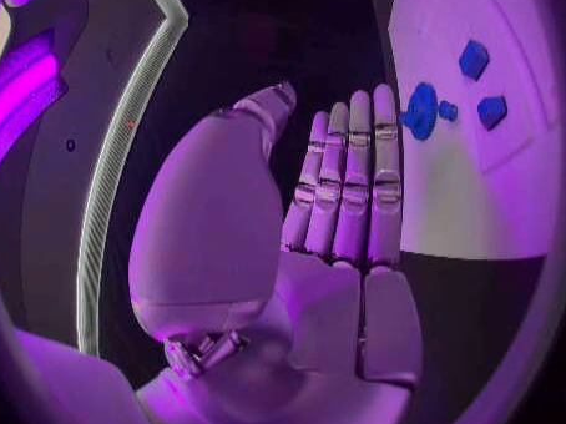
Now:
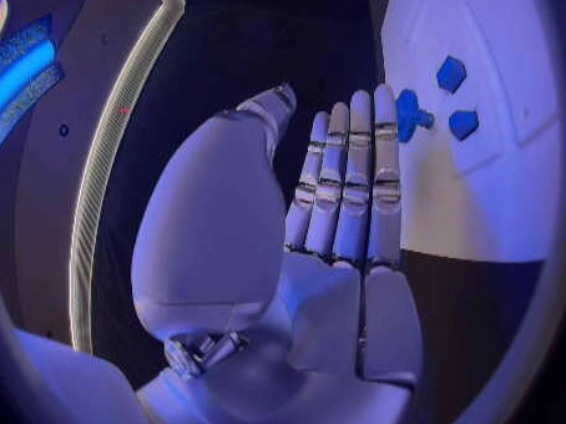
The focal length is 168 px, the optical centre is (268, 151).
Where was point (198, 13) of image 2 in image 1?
[202, 25]
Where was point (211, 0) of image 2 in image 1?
[214, 12]
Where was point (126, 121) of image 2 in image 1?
[133, 135]
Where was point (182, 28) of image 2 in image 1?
[186, 41]
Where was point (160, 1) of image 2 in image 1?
[163, 16]
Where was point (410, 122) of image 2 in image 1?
[430, 116]
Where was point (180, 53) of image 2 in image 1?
[185, 65]
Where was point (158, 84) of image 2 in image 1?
[164, 97]
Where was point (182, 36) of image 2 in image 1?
[186, 49]
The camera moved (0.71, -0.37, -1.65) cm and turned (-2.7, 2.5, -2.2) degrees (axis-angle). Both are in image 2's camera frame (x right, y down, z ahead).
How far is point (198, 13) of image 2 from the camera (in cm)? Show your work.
In image 1: (202, 25)
Lens distortion: too large to triangulate
Estimated depth ≈ 124.3 cm
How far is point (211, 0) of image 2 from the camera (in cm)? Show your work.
In image 1: (214, 12)
Lens distortion: too large to triangulate
Estimated depth ≈ 124.7 cm
